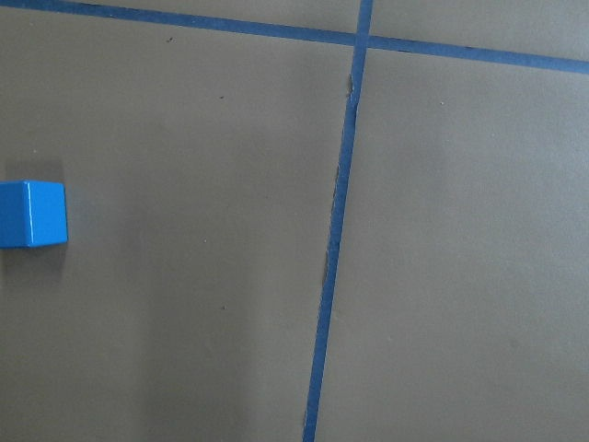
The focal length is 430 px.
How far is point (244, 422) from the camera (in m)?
0.362
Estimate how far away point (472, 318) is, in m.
0.354
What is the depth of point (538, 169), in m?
0.349
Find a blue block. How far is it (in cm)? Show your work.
Position in the image: (33, 221)
Edge pixels: (34, 180), (34, 246)
Apparent span = 246 - 180 = 66 px
Actual span ~ 4.9 cm
Distance = focal length * actual span / apparent span = 430 * 4.9 / 66 = 31.9 cm
